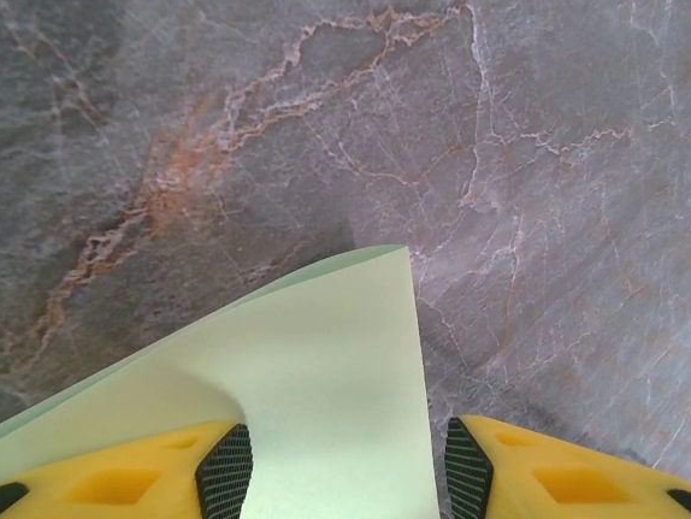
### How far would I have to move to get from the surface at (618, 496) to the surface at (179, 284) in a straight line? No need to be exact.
0.07 metres.

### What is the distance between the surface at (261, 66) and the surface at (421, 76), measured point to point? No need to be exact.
0.03 metres.

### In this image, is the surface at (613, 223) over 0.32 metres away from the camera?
No.

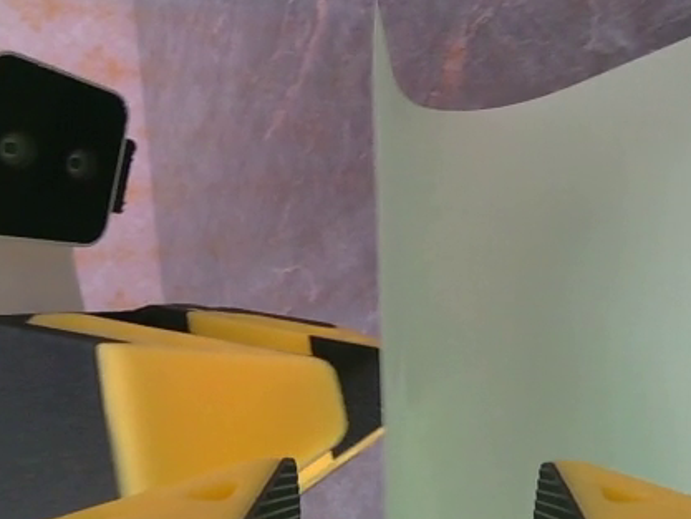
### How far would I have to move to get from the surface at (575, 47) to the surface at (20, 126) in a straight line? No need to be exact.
0.14 metres.

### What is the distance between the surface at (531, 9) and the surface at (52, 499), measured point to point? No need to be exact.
0.16 metres.

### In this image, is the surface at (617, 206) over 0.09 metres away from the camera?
Yes.

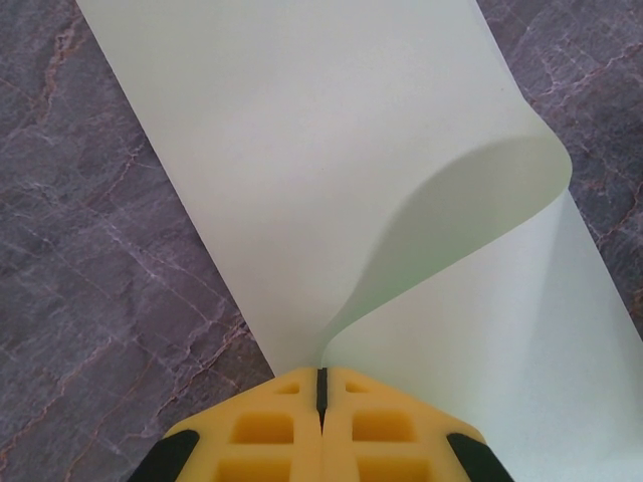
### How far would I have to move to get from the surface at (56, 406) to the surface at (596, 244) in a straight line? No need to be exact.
0.15 metres.

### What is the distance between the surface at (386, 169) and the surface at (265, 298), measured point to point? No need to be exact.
0.05 metres.

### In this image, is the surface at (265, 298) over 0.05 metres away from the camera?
Yes.

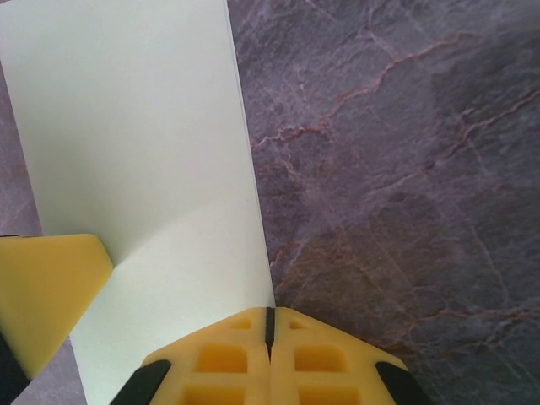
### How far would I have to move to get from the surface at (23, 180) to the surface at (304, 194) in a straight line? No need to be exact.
0.16 metres.

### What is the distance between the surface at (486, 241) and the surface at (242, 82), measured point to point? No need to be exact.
0.06 metres.

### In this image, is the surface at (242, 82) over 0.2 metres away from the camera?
No.

